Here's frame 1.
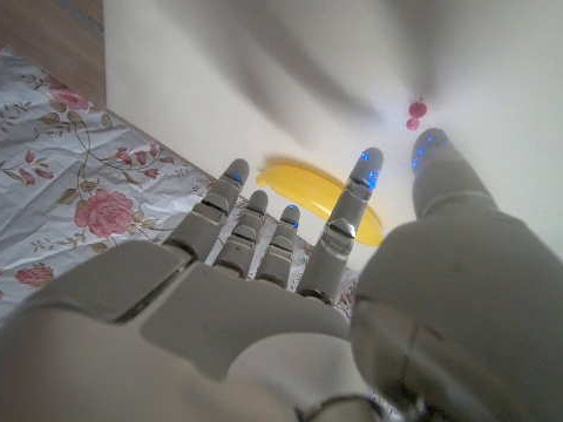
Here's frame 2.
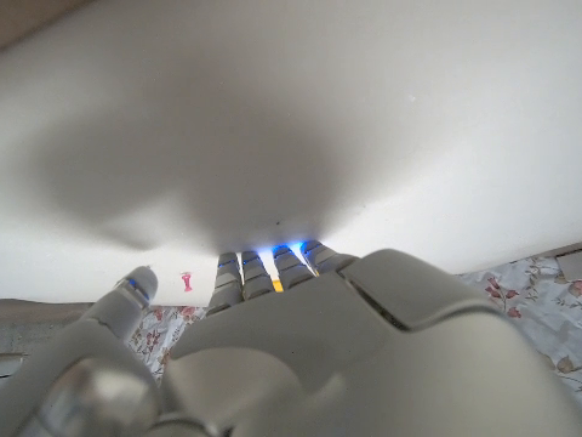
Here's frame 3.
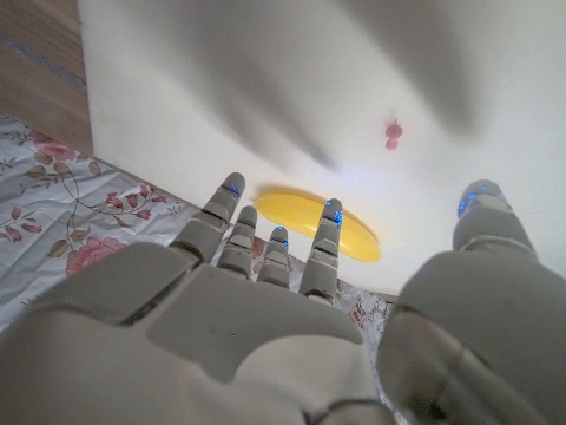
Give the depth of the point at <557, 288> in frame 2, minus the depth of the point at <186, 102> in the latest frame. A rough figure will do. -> 0.38 m.
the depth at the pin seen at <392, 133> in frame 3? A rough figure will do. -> 0.15 m.
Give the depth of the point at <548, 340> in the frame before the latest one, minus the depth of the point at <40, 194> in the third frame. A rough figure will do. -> 0.11 m.
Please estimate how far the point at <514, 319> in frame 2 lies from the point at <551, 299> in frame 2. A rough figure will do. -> 0.08 m.
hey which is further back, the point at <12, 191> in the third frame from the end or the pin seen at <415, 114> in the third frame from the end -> The point at <12, 191> in the third frame from the end.
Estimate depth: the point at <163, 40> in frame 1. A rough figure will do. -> 0.20 m.
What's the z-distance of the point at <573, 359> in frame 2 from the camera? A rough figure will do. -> 0.53 m.
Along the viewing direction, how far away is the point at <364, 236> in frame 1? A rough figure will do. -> 0.30 m.
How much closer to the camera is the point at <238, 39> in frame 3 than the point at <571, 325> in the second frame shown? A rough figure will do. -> 0.42 m.
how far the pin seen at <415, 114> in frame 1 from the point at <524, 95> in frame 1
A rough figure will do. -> 0.04 m.
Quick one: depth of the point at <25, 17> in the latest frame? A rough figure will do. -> 0.20 m.
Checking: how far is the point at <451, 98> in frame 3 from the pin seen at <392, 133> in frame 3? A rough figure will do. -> 0.04 m.
